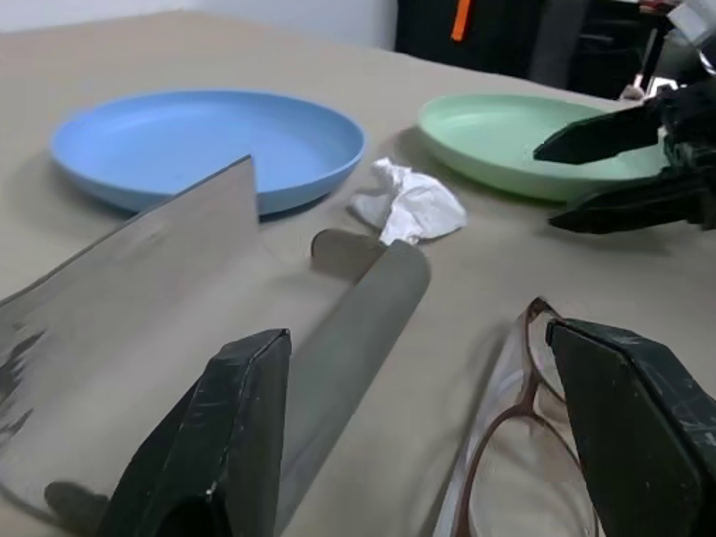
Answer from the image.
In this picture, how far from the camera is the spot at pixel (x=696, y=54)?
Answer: About 26.7 centimetres
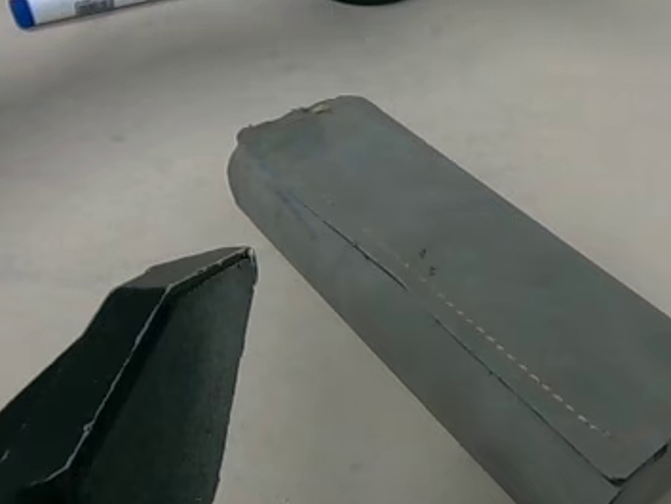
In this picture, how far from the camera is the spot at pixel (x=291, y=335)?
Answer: About 20.9 centimetres
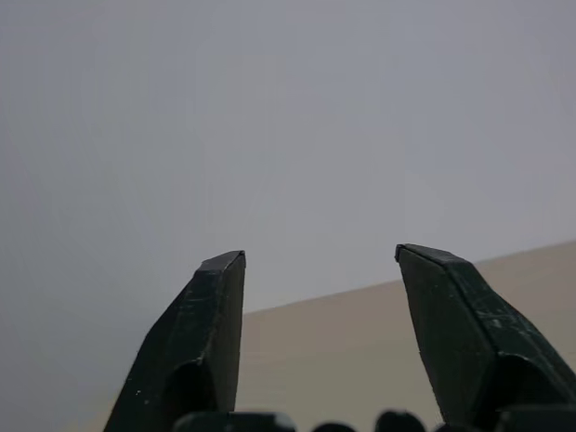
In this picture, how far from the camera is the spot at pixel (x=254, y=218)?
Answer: About 63.0 centimetres
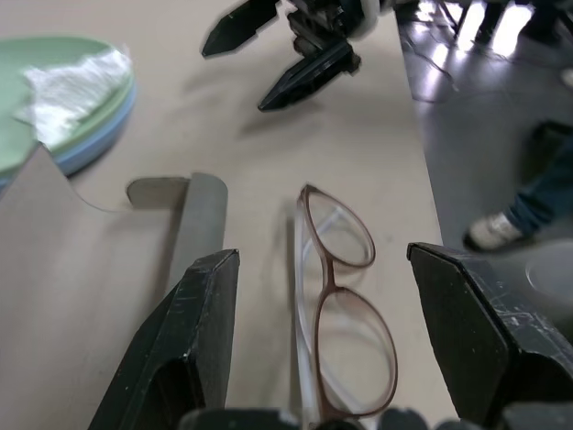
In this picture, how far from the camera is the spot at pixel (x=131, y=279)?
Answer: About 18.1 centimetres
